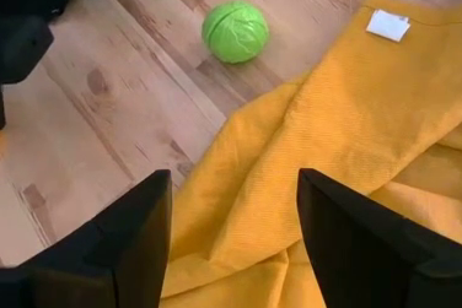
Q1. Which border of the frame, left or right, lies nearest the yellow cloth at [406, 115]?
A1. right

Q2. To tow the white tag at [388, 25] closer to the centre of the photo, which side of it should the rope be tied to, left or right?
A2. left

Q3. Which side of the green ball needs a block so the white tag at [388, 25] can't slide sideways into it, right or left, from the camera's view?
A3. right

